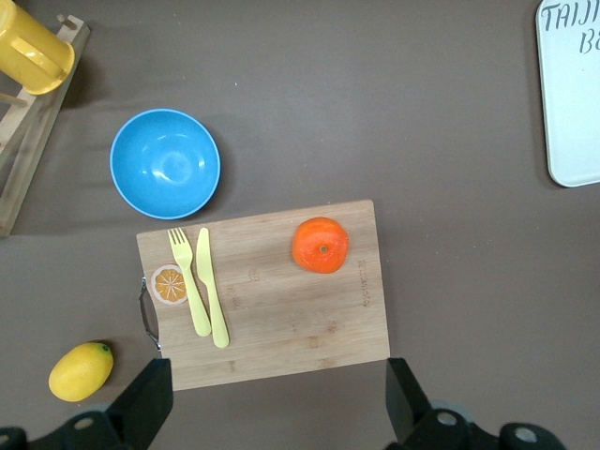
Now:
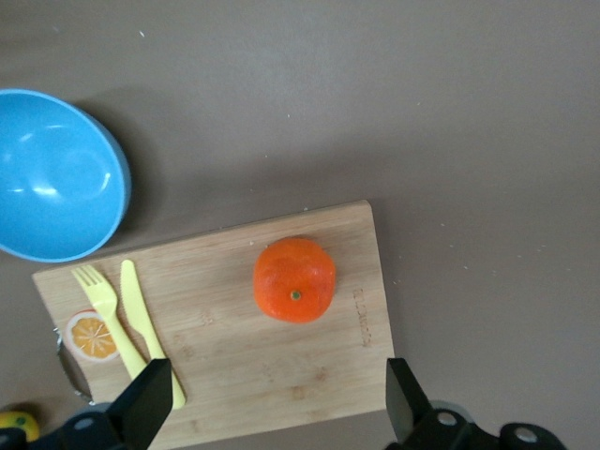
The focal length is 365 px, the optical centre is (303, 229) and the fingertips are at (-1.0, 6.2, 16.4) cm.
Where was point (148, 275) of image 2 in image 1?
[217, 240]
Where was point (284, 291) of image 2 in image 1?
[316, 245]
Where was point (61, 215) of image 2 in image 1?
[168, 191]
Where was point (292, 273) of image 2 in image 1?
[322, 234]
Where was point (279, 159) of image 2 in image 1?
[314, 168]
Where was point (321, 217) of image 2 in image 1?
[339, 207]
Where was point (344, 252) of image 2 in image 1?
[353, 233]
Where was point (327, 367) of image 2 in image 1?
[337, 321]
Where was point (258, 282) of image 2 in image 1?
[297, 242]
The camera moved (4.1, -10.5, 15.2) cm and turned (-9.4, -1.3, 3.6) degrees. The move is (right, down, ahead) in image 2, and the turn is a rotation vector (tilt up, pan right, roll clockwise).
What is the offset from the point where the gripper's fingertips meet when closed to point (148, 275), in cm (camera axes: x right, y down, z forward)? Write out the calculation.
In image 1: (217, 240)
Lens distortion: small
With the camera's turn undone = (217, 240) rotated by (9.4, 1.3, -3.6) degrees = (224, 185)
Shift in y = 185 − 275 = -90 px
Pixels from centre = 185 − 229 = -44 px
Depth = (focal length × move down − pixels from centre × move ahead) ÷ shift = (365 × (-10.5) − (-44) × 15.2) ÷ (-90) = (-3832.5 − (-668.8)) ÷ (-90) = -3163.7 ÷ (-90) = 35.2 cm
Right of the camera = (x − centre x) × depth ÷ focal length = (148 − 303) × 35.2 ÷ 365 = -14.9 cm
Down from the camera = (y − centre y) × depth ÷ focal length = (275 − 229) × 35.2 ÷ 365 = 4.4 cm
From the fingertips = (right, down, depth) − fingertips = (-14.9, 4.4, 35.2) − (-1.0, 6.2, 16.4) = (-13.9, -1.8, 18.8) cm
Would closing now pinch that exact spot? no
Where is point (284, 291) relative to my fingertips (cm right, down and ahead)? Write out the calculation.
In image 1: (316, 245)
Lens distortion: small
With the camera's turn undone = (316, 245) rotated by (9.4, 1.3, -3.6) degrees = (324, 184)
Shift in y = 184 − 291 = -107 px
Pixels from centre = 184 − 229 = -45 px
Depth = (focal length × move down − pixels from centre × move ahead) ÷ shift = (365 × (-10.5) − (-45) × 15.2) ÷ (-107) = (-3832.5 − (-684)) ÷ (-107) = -3148.5 ÷ (-107) = 29.4 cm
Right of the camera = (x − centre x) × depth ÷ focal length = (284 − 303) × 29.4 ÷ 365 = -1.5 cm
Down from the camera = (y − centre y) × depth ÷ focal length = (291 − 229) × 29.4 ÷ 365 = 5.0 cm
From the fingertips = (right, down, depth) − fingertips = (-1.5, 5.0, 29.4) − (-1.0, 6.2, 16.4) = (-0.5, -1.2, 13.0) cm
Would closing now pinch that exact spot? no
